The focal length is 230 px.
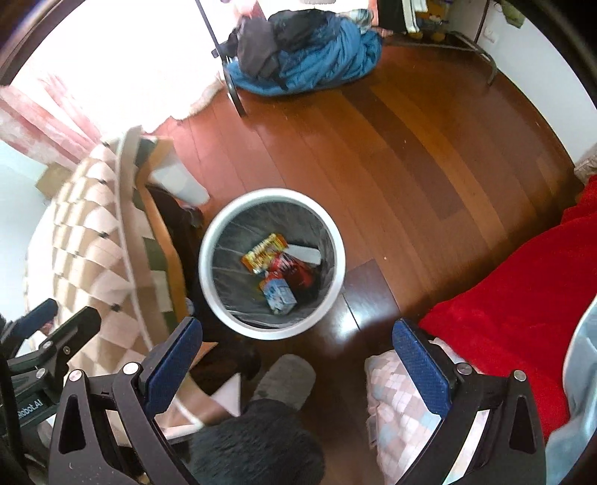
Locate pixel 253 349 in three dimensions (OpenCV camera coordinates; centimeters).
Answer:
(-12.2, 27.0, 60.8)

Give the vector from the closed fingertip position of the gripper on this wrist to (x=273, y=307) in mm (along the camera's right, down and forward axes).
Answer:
(-50, 78, 353)

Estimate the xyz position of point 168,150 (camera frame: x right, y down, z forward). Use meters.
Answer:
(-0.340, -0.275, 0.501)

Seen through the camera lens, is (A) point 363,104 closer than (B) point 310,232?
No

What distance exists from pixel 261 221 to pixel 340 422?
1.955ft

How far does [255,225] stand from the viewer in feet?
1.539

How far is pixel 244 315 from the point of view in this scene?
1.299 feet

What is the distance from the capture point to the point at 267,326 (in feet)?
1.207

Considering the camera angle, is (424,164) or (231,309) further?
(424,164)

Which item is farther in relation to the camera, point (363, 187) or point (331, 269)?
point (363, 187)

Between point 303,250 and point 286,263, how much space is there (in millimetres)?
58

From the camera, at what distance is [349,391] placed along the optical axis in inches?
21.61

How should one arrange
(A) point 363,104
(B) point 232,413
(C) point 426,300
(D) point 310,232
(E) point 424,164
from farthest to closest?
(A) point 363,104, (E) point 424,164, (C) point 426,300, (D) point 310,232, (B) point 232,413

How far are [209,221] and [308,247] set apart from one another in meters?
0.362

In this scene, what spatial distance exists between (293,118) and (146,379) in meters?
0.875

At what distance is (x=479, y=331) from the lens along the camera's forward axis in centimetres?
26.1

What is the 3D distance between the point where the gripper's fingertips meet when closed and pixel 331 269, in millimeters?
262

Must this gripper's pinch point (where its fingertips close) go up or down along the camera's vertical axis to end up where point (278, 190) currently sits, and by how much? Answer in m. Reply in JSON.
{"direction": "up", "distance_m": 0.147}

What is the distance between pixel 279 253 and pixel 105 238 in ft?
1.219

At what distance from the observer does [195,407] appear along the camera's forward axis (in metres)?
0.246

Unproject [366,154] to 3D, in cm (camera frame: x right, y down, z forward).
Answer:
(22.5, -32.1, 67.0)

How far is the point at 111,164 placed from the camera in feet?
1.077

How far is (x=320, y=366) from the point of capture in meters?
0.576

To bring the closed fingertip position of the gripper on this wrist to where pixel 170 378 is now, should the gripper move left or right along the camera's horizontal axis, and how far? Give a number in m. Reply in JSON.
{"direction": "left", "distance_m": 0.049}

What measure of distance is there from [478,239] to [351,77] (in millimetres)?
746

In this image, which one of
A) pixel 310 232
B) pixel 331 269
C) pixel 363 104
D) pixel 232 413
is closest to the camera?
pixel 232 413

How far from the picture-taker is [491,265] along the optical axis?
53.6 cm
